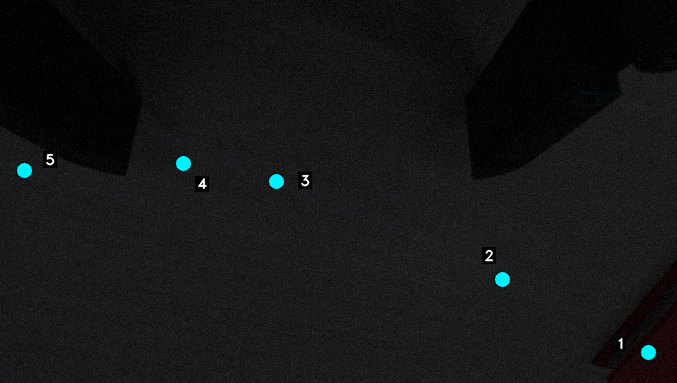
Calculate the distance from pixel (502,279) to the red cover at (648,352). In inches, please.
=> about 2.4 inches
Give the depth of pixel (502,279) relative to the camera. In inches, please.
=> about 5.0 inches
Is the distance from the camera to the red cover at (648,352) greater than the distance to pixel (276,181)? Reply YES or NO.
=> YES
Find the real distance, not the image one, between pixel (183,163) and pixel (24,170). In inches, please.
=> about 1.9 inches
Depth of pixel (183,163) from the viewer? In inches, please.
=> about 4.1 inches
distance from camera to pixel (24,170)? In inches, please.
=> about 4.2 inches
